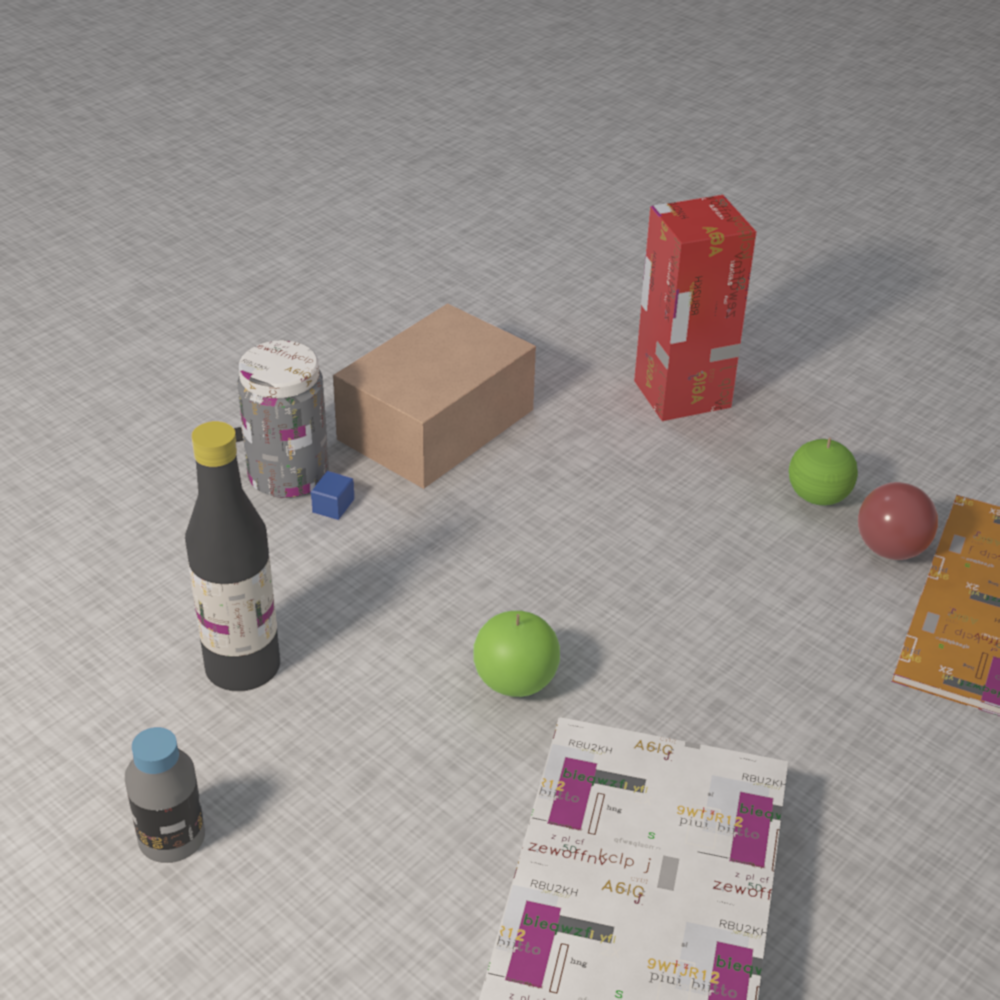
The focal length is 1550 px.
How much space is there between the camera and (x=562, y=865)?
3.426 feet

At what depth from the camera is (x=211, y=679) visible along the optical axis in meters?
1.210

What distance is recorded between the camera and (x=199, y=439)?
3.523 ft

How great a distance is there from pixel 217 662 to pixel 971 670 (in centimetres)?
59.2

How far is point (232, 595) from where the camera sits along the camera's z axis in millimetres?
1139

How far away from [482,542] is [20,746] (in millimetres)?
418

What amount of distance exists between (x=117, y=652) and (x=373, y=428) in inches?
12.36

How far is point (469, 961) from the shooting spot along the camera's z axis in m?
1.026

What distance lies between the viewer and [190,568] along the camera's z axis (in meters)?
1.142

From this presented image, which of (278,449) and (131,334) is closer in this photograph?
(278,449)

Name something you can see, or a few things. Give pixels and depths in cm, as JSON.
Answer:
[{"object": "block", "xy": [332, 495], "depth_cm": 134.7}, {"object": "jar", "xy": [283, 418], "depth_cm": 131.9}]

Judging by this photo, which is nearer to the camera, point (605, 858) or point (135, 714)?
point (605, 858)

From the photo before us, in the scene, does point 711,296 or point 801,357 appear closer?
point 711,296

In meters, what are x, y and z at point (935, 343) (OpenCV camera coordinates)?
(0.448, -0.161, 1.590)

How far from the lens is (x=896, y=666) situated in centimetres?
122.7

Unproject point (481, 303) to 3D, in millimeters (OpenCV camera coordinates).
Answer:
(-20, -207, 1631)

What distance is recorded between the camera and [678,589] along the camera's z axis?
1303 millimetres

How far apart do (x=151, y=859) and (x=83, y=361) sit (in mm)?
623
